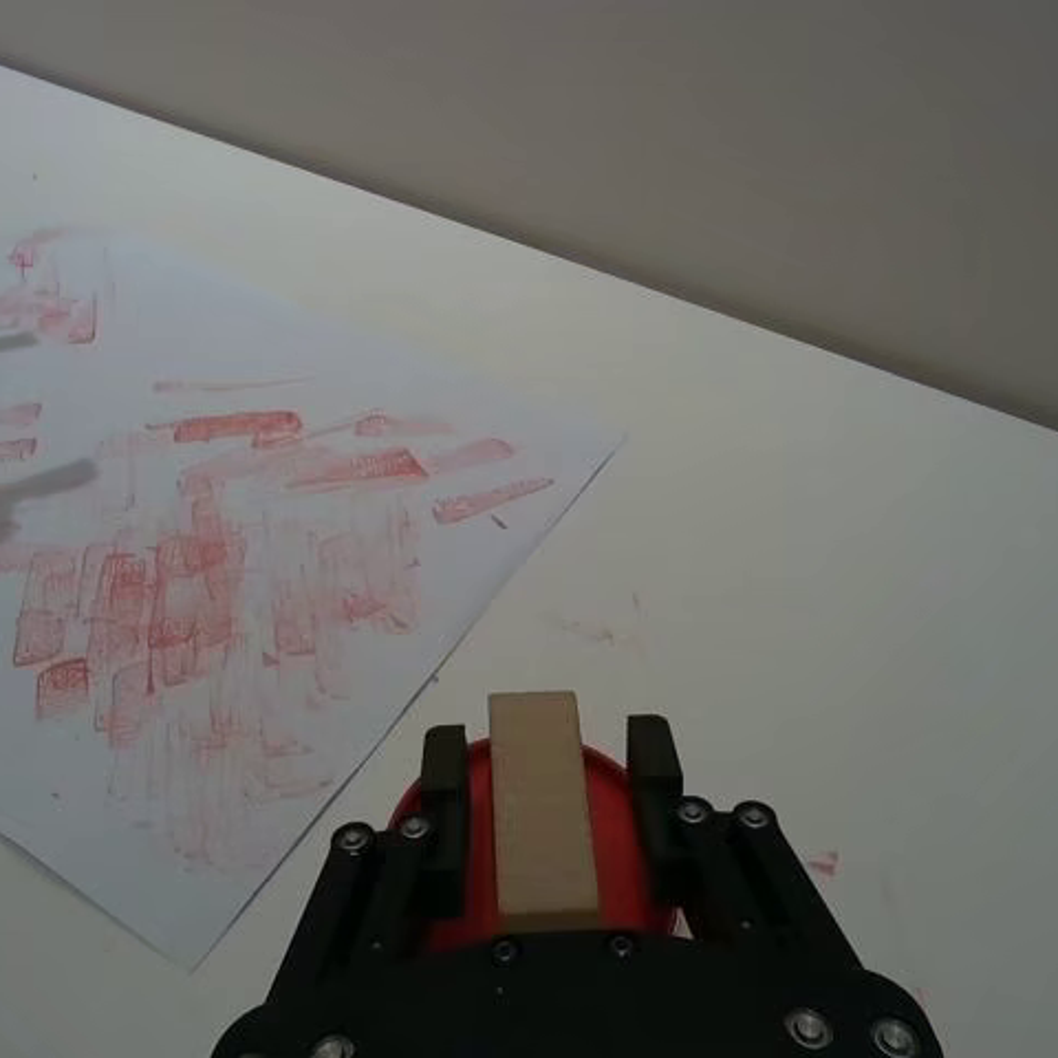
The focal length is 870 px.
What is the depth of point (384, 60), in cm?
39.6
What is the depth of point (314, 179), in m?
0.427
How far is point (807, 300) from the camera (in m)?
0.365
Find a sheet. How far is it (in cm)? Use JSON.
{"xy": [219, 574], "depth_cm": 24.8}
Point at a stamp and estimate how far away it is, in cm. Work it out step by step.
Location: (541, 807)
Endpoints: (494, 813), (586, 807)
Apparent size = √((586 − 494)² + (813 − 807)²) = 92 px
Physical size ≈ 1.5 cm
Depth = focal length × physical size / apparent size = 870 × 1.5 / 92 = 14.2 cm
